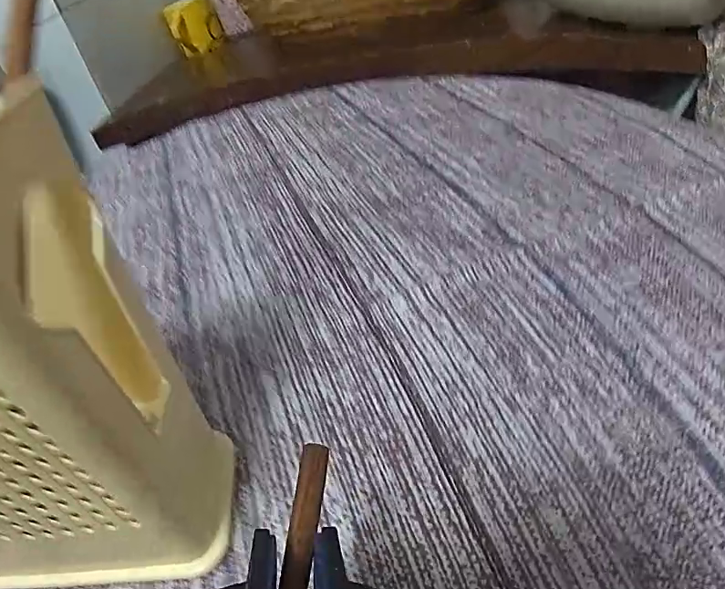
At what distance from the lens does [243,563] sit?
0.168 m

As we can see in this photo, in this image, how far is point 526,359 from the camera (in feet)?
0.696

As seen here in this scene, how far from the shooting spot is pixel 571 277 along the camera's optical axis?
0.242 meters

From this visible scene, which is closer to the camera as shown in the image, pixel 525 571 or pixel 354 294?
pixel 525 571

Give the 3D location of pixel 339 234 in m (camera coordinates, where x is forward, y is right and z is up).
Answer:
(0.310, -0.012, 0.033)

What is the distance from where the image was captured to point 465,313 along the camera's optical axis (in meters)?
0.237

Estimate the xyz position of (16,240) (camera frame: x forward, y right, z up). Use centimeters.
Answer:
(10.1, -7.1, 1.4)

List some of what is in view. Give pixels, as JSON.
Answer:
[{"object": "brown wooden chopstick", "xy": [304, 509]}]

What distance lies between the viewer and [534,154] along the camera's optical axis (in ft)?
1.105

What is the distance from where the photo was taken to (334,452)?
0.644 ft

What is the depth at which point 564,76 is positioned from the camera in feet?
1.898

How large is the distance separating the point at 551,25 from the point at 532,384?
525mm

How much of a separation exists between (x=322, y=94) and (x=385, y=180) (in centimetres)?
20.9

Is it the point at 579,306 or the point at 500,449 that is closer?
the point at 500,449

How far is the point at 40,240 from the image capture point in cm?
11.1

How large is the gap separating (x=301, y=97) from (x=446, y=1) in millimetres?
251

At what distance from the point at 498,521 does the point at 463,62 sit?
52.6 centimetres

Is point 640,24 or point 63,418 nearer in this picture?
point 63,418
